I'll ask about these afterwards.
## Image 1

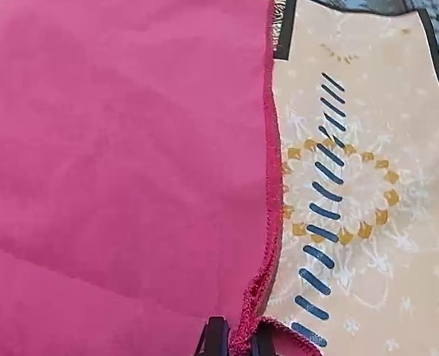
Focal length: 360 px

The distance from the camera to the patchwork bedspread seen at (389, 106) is 0.17 m.
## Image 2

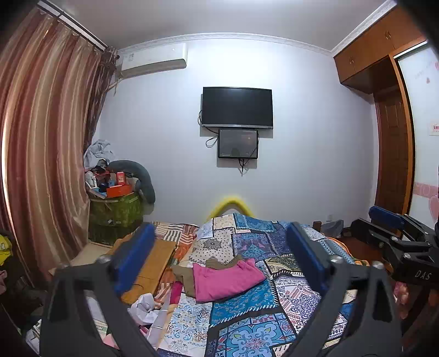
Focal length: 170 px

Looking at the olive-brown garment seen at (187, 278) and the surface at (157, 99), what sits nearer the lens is the olive-brown garment seen at (187, 278).
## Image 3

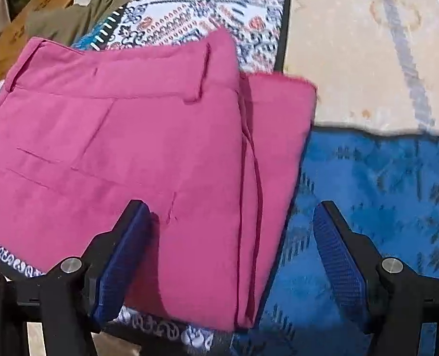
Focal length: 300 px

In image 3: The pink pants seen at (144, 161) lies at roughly 0.14 m from the camera.
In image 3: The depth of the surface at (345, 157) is 0.16 m.
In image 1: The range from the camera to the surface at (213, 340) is 0.09 m.
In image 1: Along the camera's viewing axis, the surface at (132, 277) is 0.12 m out.
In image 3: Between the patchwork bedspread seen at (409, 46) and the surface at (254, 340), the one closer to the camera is the surface at (254, 340).
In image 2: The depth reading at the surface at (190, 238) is 1.08 m.
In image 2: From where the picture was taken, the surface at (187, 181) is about 1.79 m away.
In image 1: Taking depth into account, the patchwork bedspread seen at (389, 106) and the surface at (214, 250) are 0.12 m apart.
